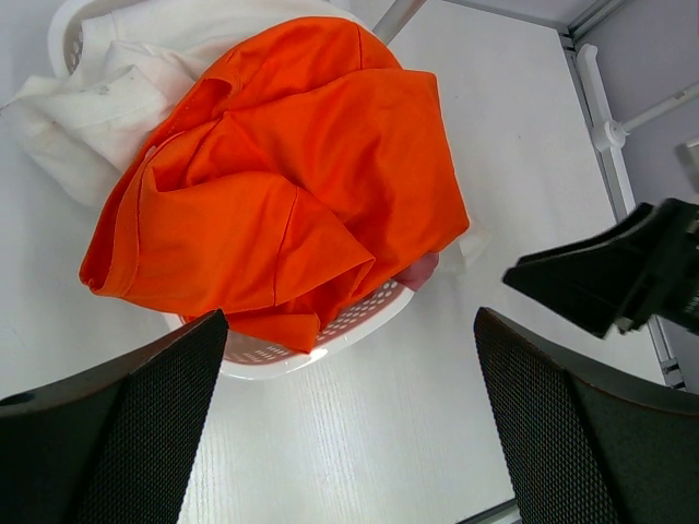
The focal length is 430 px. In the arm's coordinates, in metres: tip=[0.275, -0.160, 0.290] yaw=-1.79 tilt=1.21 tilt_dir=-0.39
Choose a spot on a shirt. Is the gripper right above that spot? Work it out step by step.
Shirt: pixel (295, 187)
Spot straight below the gripper: (243, 358)
Gap right in the picture ≈ 0.027 m
Gap up in the picture ≈ 0.134 m
Picture right, in the arm's axes = (cos(yaw), sin(yaw)) = (cos(-1.79), sin(-1.79)) = (-0.217, -0.976)
Picture up, in the arm's axes = (-sin(yaw), cos(yaw)) = (0.976, -0.217)
Move = gap right * picture right + gap up * picture up = 0.027 * (-0.217, -0.976) + 0.134 * (0.976, -0.217) = (0.125, -0.055) m
Target = tip + move = (0.275, -0.160) + (0.125, -0.055) = (0.400, -0.215) m
Length of the move = sqrt(0.125^2 + (-0.055)^2) = 0.137 m
Lined up (within 0.02 m)? 0.137 >= 0.02, so no
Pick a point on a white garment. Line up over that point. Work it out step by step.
White garment: pixel (98, 109)
Spot straight below the gripper: (243, 358)
Gap right in the picture ≈ -0.109 m
Gap up in the picture ≈ 0.135 m
Picture right, in the arm's axes = (cos(yaw), sin(yaw)) = (cos(-1.79), sin(-1.79)) = (-0.217, -0.976)
Picture up, in the arm's axes = (-sin(yaw), cos(yaw)) = (0.976, -0.217)
Move = gap right * picture right + gap up * picture up = -0.109 * (-0.217, -0.976) + 0.135 * (0.976, -0.217) = (0.155, 0.077) m
Target = tip + move = (0.275, -0.160) + (0.155, 0.077) = (0.430, -0.083) m
Length of the move = sqrt(0.155^2 + 0.077^2) = 0.173 m
Lined up before moving (within 0.02 m)? 0.173 >= 0.02, so no
